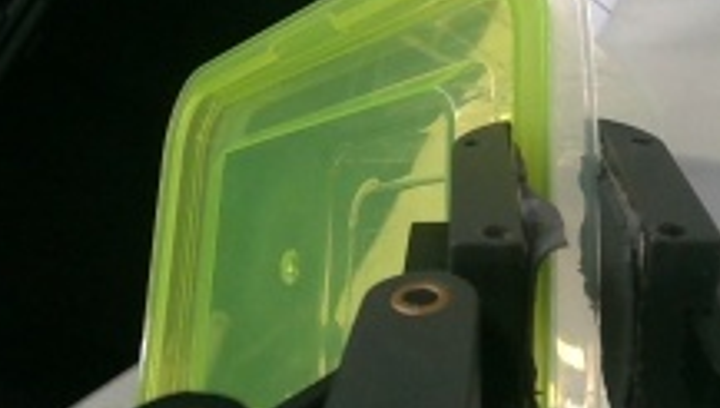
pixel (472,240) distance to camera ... 0.08 m
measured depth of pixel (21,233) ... 1.15 m
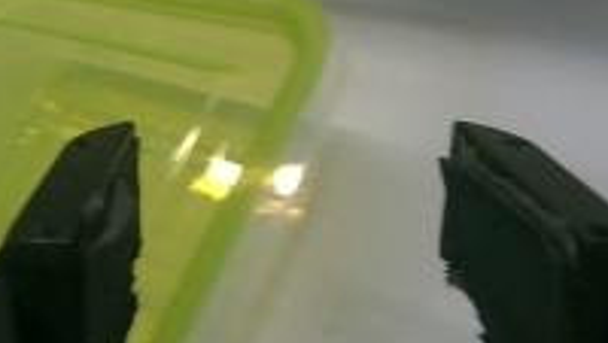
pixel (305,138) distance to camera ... 0.20 m
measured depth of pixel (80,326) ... 0.07 m
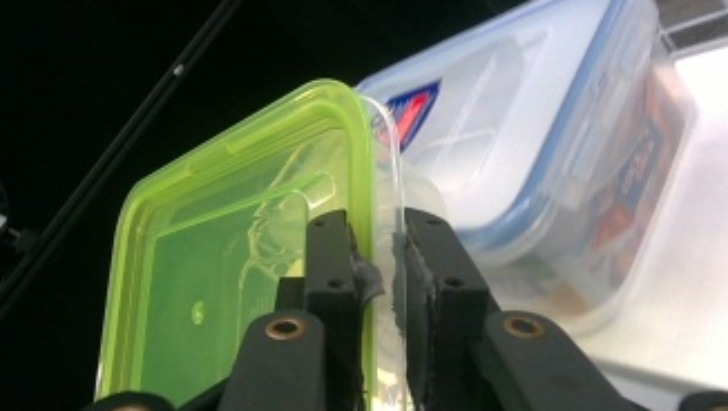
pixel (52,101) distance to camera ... 1.00 m
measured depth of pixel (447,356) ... 0.08 m
